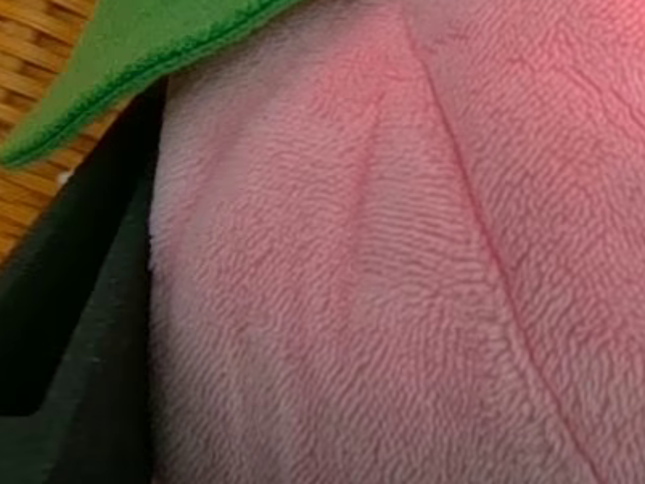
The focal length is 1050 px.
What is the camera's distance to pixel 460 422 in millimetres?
72

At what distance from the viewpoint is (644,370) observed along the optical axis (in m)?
0.069

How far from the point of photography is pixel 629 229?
0.070m

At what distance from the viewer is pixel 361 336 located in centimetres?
7.6

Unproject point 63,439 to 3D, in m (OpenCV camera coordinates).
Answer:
(-0.017, 0.013, 0.074)

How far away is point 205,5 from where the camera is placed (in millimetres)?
88

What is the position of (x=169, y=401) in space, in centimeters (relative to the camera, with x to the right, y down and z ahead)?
(-1.2, 1.3, 8.9)

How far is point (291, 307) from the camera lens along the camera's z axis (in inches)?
3.14

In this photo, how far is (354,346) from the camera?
0.076m

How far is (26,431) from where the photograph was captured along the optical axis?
0.075m

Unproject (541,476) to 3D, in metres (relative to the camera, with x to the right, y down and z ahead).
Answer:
(0.015, 0.016, 0.071)

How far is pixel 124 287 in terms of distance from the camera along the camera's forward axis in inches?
3.44
